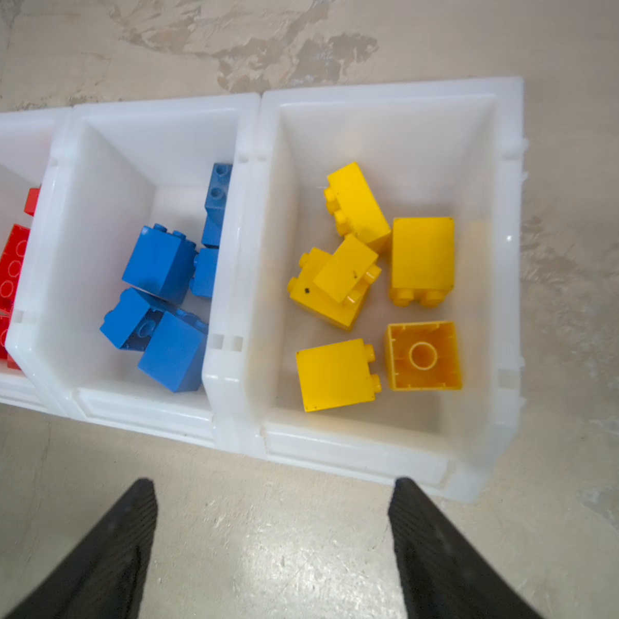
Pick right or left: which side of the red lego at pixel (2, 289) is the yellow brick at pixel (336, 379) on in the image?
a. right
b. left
a
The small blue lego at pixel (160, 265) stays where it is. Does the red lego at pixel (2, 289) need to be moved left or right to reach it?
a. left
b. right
b
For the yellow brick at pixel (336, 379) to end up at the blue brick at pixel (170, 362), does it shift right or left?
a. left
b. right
a
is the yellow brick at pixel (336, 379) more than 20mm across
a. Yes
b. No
a
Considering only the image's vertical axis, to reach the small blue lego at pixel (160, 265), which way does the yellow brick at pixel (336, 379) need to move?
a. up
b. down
a
